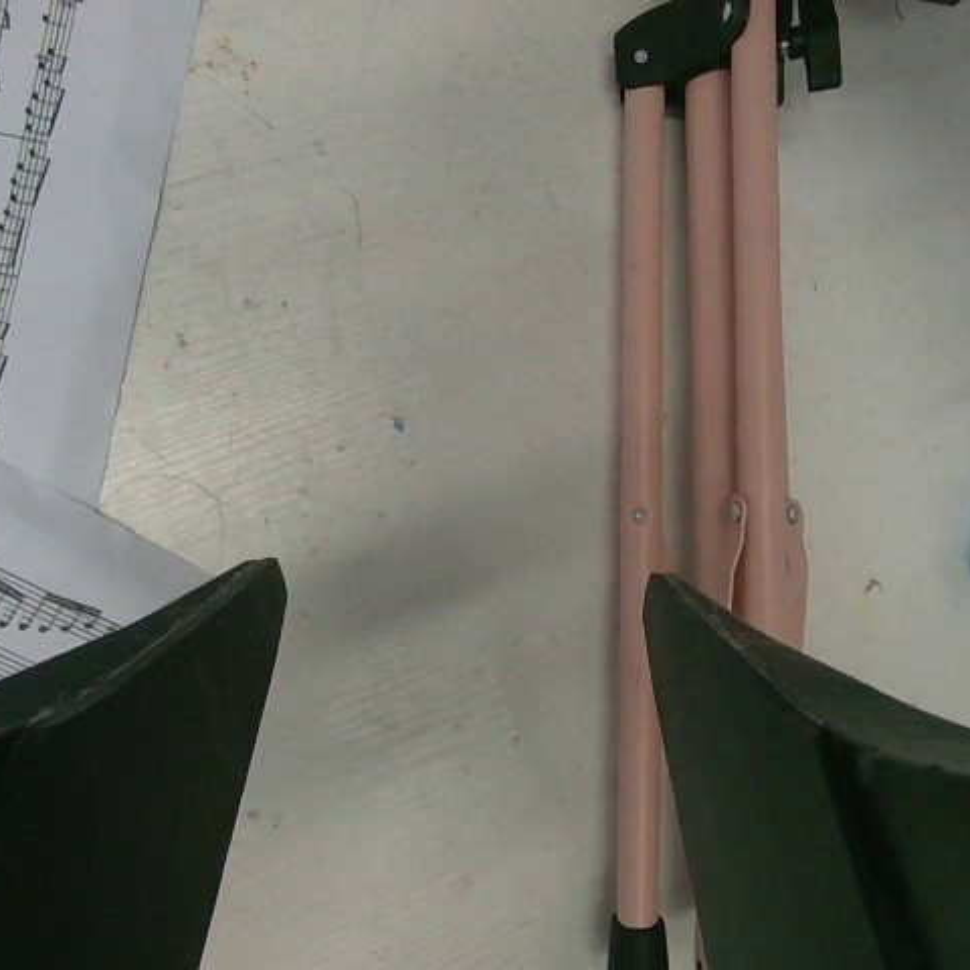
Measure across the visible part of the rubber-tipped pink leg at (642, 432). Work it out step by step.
Physical size: about 27.7 cm
Edge pixels: (638, 926), (645, 90)
Size in pixels = sqrt((645 - 638)^2 + (926 - 90)^2) = 836 px
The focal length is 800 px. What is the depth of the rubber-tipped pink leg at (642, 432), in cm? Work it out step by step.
Distance = focal length * physical size / size in pixels = 800 * 27.7 / 836 = 26.5 cm
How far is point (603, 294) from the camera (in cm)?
27.9
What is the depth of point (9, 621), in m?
0.235
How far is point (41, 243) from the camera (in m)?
0.238
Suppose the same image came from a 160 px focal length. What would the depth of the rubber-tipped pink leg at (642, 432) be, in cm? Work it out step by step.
Distance = focal length * physical size / size in pixels = 160 * 27.7 / 836 = 5.3 cm
